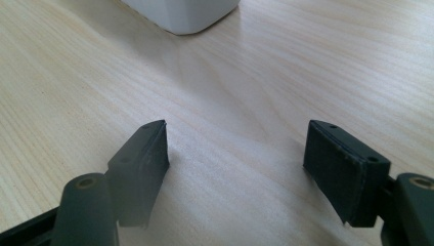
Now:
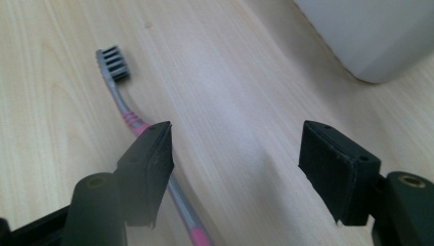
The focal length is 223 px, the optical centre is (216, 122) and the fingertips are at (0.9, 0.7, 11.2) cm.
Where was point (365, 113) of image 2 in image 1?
[192, 61]
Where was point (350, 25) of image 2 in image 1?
out of view
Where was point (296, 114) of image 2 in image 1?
[117, 83]
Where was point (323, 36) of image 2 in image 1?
[138, 11]
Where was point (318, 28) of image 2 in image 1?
[132, 6]
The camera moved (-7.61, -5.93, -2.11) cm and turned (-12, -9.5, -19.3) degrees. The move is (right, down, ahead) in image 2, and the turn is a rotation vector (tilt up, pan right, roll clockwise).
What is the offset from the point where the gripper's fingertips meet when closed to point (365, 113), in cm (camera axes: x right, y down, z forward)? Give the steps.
In image 1: (192, 61)
Lens distortion: small
With the camera's turn undone = (192, 61) rotated by (12, 9.5, 19.3) degrees = (260, 9)
Shift in x = 260 − 365 = -105 px
Pixels from centre = 260 − 216 = 44 px
Depth = (focal length × move right − pixels from centre × move ahead) / shift = (223 × (-7.61) − 44 × (-2.11)) / (-105) = (-1697.03 − (-92.84)) / (-105) = -1604.19 / (-105) = 15.3 cm
Right of the camera = (x − centre x) × depth / focal length = (365 − 216) × 15.3 / 223 = 10.2 cm
Down from the camera = (y − centre y) × depth / focal length = (113 − 122) × 15.3 / 223 = -0.6 cm
Offset = (right, down, depth) − fingertips = (10.2, -0.6, 15.3) − (0.9, 0.7, 11.2) = (9.3, -1.3, 4.1) cm
Between the fingers? no
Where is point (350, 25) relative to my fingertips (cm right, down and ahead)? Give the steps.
In image 1: out of view, so can't triangulate
Depth by eye ≈ 13.6 cm
Right of the camera ≈ 8.3 cm
Down from the camera ≈ -6.0 cm
Offset = (right, down, depth) − fingertips = (8.3, -6.0, 13.6) − (0.9, 0.7, 11.2) = (7.4, -6.7, 2.4) cm
Between the fingers? no
